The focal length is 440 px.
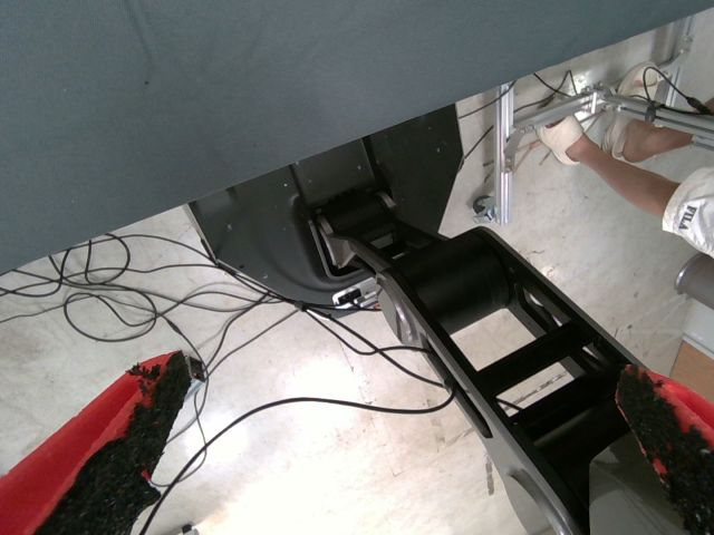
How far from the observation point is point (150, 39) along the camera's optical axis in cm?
20.9

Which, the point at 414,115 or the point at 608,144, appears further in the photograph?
the point at 608,144

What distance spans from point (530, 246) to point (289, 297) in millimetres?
1108

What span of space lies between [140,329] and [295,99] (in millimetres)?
1178

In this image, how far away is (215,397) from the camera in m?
1.44

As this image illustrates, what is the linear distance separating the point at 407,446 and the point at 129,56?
208.1 cm

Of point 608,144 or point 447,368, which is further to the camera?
point 608,144

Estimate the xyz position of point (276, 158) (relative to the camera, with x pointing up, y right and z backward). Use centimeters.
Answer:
(7.0, -5.4, -26.8)

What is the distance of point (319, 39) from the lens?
0.24 metres

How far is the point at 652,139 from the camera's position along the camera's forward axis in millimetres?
1309

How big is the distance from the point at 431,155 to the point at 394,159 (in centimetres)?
9.6

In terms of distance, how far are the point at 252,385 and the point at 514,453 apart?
1205mm

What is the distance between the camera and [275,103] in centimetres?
25.0

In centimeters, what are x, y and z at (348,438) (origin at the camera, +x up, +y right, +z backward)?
(-69.8, -6.6, -183.5)

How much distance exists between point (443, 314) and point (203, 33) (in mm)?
446

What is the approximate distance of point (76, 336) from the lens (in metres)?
1.17

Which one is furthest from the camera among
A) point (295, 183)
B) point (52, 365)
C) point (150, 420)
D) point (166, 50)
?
point (52, 365)

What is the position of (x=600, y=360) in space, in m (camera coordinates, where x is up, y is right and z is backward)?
(-0.097, 0.262, -0.479)

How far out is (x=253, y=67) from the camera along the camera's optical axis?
0.24 metres

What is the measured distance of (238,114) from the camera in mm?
245

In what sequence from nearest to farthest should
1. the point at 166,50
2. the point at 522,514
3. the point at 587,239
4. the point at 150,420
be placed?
1. the point at 150,420
2. the point at 166,50
3. the point at 522,514
4. the point at 587,239

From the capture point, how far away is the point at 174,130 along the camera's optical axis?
235 mm

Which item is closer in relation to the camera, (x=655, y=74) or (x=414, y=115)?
(x=414, y=115)
